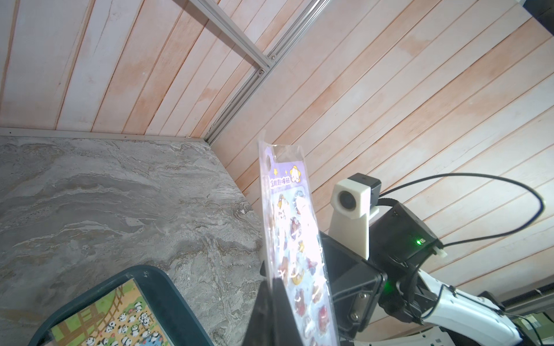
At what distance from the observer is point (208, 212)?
0.566 m

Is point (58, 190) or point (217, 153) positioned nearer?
point (58, 190)

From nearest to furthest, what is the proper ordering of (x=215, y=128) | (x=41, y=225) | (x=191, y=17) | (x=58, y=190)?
(x=41, y=225) < (x=58, y=190) < (x=191, y=17) < (x=215, y=128)

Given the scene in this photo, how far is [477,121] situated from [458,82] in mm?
116

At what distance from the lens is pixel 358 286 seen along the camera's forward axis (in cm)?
16.7

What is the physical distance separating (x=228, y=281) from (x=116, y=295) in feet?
0.811

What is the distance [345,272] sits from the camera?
0.178 m

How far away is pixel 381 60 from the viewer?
62.6 cm

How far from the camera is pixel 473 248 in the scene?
60.3cm

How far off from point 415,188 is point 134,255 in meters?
0.774

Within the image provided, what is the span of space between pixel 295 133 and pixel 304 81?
0.173 meters

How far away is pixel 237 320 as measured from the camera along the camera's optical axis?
1.434 ft

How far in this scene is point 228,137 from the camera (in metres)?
0.820

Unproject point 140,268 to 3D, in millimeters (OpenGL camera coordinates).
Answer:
(-216, -141, -299)

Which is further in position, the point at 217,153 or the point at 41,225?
the point at 217,153

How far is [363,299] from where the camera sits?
17.2 cm

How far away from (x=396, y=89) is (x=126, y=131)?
0.808 m

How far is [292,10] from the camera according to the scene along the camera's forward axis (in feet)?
2.057

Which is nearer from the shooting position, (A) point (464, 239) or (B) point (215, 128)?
(A) point (464, 239)

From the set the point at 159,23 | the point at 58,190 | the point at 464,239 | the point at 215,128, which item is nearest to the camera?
the point at 58,190

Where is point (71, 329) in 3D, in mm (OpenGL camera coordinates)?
(-251, -179, -226)

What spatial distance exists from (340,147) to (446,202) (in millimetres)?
353

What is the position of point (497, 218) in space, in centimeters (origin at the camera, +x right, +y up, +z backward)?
(63.5, -12.3, -57.8)
